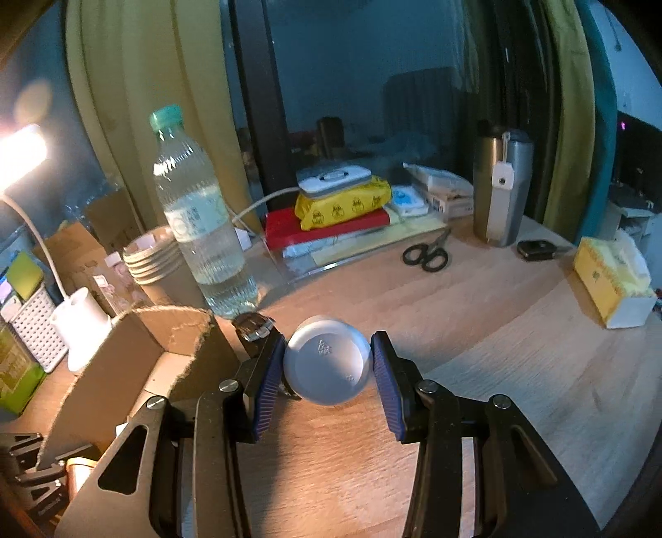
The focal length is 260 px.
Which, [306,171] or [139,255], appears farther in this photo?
[306,171]

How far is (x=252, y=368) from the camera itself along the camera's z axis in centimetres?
9.1

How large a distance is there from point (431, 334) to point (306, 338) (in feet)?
0.500

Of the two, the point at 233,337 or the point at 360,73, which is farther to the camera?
the point at 360,73

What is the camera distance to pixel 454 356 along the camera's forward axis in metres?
0.191

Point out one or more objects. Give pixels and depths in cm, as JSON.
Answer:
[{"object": "black watch", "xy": [254, 326], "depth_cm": 17.5}, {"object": "small white plastic bottle", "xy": [327, 366], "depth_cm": 11.0}, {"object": "wooden tabletop", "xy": [496, 331], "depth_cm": 19.9}]

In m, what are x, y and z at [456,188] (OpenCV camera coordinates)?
(0.211, -0.134, 0.361)

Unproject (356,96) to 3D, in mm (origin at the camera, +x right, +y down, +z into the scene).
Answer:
(62, -376, 456)

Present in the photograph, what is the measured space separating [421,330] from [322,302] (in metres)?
0.111

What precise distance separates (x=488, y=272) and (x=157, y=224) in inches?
20.62

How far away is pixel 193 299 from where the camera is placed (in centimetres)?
26.8

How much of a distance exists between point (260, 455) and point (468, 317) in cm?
22.3

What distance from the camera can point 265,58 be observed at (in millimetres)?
350

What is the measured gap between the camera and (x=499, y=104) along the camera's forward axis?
605mm

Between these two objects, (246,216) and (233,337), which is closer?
(233,337)

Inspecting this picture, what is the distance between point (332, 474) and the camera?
132mm

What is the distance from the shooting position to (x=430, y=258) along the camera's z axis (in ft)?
1.007

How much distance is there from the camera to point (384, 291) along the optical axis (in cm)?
27.7
